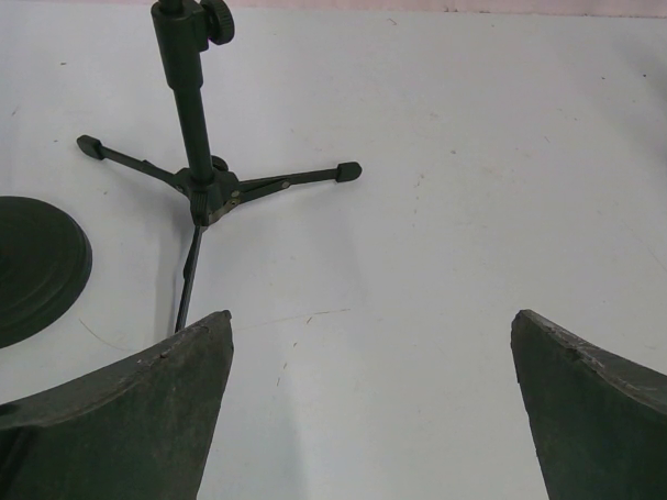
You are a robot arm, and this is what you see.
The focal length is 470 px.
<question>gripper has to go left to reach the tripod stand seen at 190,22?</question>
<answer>yes</answer>
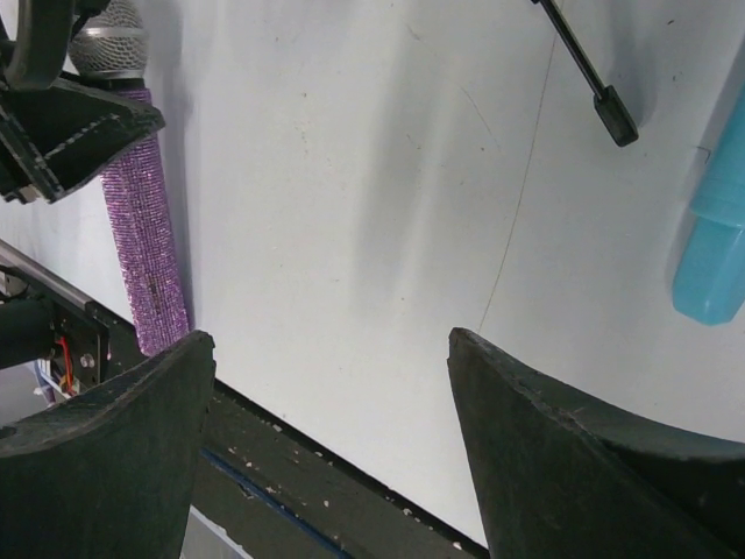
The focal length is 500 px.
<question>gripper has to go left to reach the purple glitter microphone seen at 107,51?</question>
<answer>yes</answer>
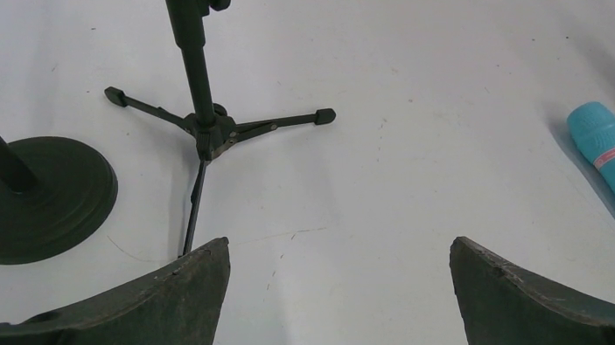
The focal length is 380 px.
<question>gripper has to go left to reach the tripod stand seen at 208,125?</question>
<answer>yes</answer>
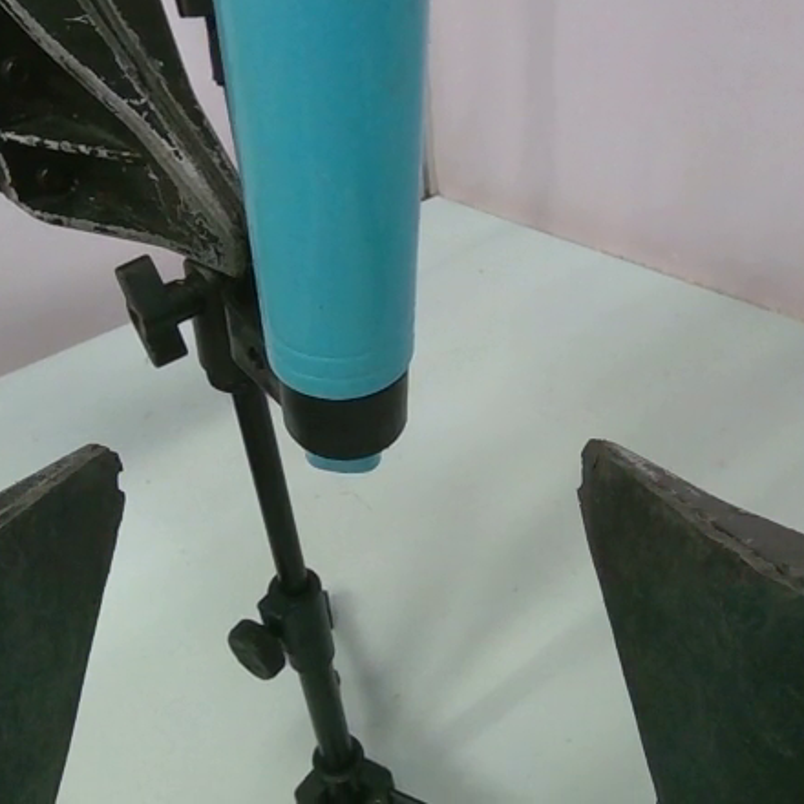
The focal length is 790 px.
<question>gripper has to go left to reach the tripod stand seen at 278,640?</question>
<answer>yes</answer>
